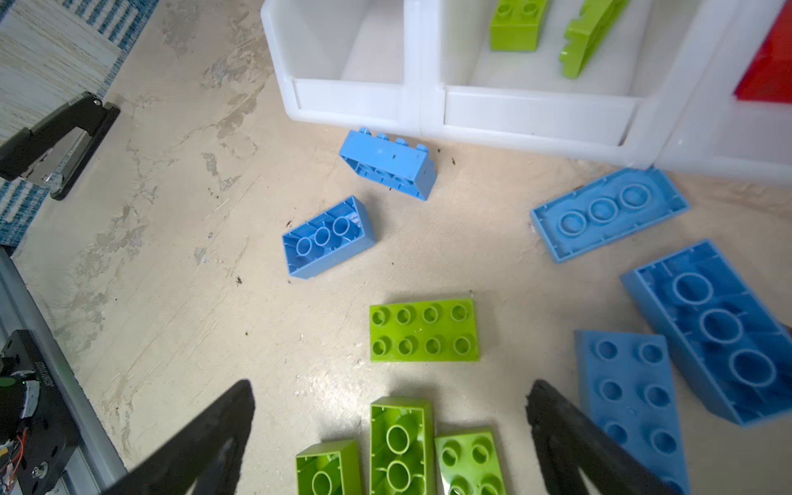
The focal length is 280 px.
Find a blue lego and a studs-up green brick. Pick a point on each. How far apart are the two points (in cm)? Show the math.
Blue lego: pixel (633, 198), depth ≈ 14.9 cm
Studs-up green brick: pixel (427, 331), depth ≈ 16.0 cm
Difference in the image plane ≈ 13.0 cm
Depth difference = 16.0 - 14.9 = 1.1 cm
Straight-line distance = √(difference in the image plane² + depth difference²) = √(13.0² + 1.1²) = 13.0 cm
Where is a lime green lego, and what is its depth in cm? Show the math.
Pixel: (328, 468)
Opposite edges: (296, 470), (359, 467)
Size in the image = √((359 - 296)² + (470 - 467)²) = 63 px
Physical size ≈ 3.7 cm
Depth = focal length · physical size / size in the image = 280 · 3.7 / 63 = 16.4 cm
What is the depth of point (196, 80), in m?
0.348
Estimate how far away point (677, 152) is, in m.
0.123
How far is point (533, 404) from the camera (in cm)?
9.4
